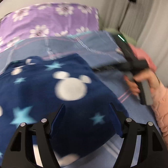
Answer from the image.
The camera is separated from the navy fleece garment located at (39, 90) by one hundred fifty-five millimetres.
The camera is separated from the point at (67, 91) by one hundred sixty-seven millimetres.
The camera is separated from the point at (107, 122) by one hundred thirty-nine millimetres.
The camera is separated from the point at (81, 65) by two hundred thirty-eight millimetres.
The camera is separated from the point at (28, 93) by one hundred forty-four millimetres.
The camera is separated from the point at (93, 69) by two hundred thirty-four millimetres.
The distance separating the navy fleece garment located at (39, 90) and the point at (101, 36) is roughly seven hundred seventy-two millimetres.
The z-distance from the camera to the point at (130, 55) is one hundred fifty-three millimetres.
